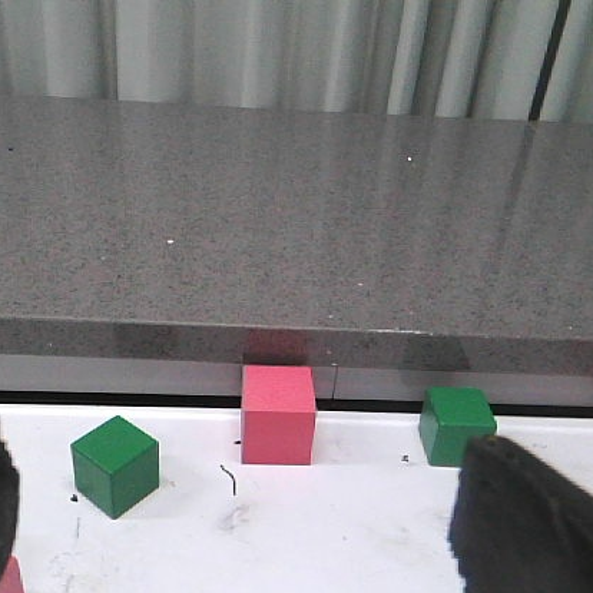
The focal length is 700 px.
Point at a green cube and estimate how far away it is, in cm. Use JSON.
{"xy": [116, 457], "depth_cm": 52.9}
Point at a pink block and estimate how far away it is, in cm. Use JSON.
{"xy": [280, 397], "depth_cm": 57.9}
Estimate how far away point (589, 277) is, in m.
0.708
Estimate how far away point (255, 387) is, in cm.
58.8
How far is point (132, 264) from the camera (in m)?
0.682
